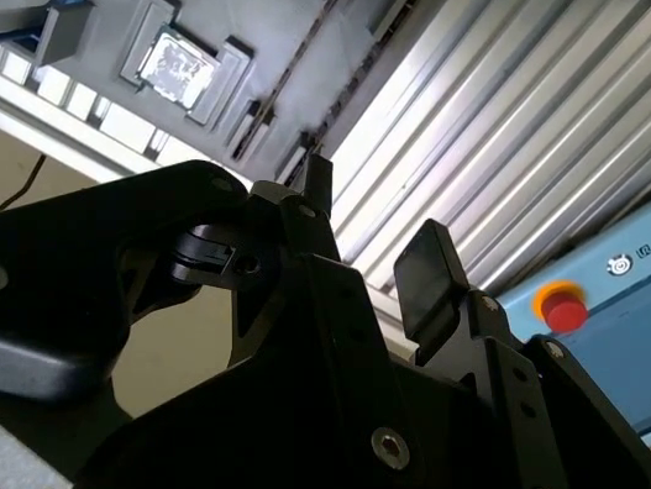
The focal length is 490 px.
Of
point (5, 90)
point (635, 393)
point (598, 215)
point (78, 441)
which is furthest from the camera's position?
point (635, 393)

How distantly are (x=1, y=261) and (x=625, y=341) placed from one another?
41.5 centimetres

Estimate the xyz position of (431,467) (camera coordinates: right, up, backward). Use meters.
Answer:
(0.016, -0.033, -0.071)

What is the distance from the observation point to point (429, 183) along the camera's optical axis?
33.5 cm

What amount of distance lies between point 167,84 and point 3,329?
25.1 cm

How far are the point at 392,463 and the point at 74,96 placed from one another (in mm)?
323

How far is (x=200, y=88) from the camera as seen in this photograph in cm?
28.8

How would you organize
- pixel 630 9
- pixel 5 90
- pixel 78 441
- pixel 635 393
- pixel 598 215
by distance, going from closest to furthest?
pixel 78 441 < pixel 630 9 < pixel 5 90 < pixel 598 215 < pixel 635 393

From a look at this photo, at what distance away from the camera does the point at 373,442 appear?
0.06 m

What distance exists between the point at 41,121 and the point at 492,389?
0.34 m

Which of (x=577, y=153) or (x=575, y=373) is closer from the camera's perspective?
(x=575, y=373)

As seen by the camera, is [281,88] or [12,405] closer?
[12,405]

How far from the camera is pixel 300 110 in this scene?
30.4 centimetres

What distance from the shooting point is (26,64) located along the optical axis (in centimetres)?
30.1

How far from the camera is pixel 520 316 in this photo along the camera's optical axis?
1.161ft

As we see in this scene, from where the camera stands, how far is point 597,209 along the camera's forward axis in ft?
1.12

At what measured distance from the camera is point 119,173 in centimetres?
34.0

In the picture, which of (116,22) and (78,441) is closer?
(78,441)

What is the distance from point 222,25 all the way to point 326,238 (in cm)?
22.0

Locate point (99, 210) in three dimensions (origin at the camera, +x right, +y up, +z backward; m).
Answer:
(-0.039, 0.006, -0.087)

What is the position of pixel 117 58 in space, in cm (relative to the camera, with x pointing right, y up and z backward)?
(-11.9, 10.7, -28.2)

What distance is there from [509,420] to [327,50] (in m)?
0.25

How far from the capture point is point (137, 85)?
0.954 feet
